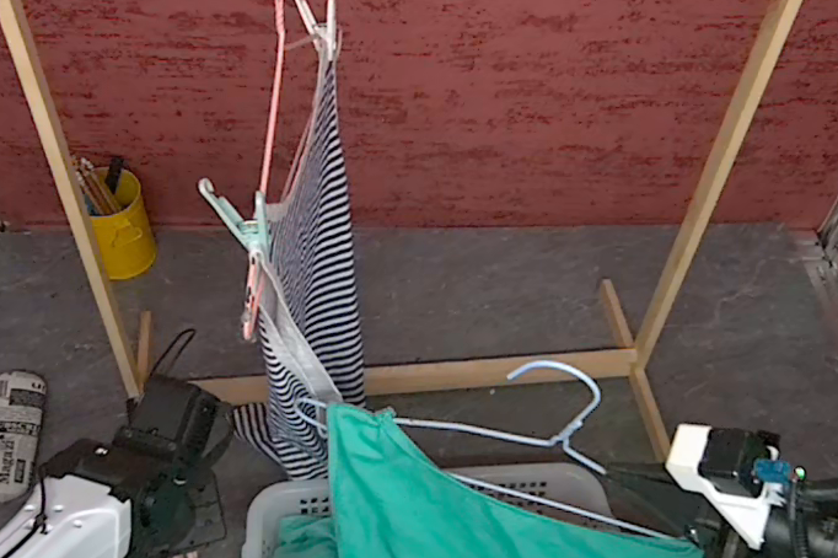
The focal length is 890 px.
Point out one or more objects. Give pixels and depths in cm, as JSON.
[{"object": "yellow pencil cup", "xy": [127, 251], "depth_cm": 113.3}, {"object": "mint clothespin lower striped", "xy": [254, 234], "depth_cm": 60.7}, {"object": "pink wire hanger", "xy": [250, 304], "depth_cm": 59.2}]
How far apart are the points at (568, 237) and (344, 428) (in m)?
0.63
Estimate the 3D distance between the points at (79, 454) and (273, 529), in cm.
28.3
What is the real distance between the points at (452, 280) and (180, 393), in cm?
55.9
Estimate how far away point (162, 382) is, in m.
0.71
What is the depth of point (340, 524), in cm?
74.8
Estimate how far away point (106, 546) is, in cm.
58.4
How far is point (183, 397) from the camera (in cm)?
70.0
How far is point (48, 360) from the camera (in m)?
1.10
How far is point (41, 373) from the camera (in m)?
1.07
